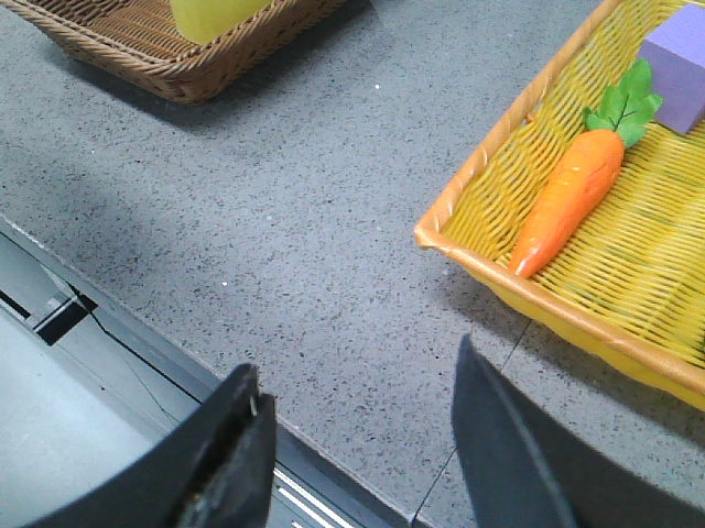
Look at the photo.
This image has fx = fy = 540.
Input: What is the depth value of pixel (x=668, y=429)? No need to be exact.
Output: ~29cm
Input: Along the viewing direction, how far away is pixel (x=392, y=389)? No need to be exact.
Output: ~31cm
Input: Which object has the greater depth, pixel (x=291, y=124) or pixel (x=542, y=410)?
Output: pixel (x=291, y=124)
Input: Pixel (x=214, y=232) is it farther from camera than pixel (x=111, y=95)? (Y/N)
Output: N
